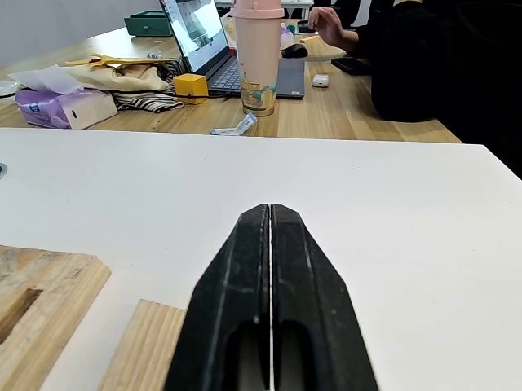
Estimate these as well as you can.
Determine the physical width of the tissue pack. Roughly is fine. Say it as you would aloud.
fifty-six millimetres
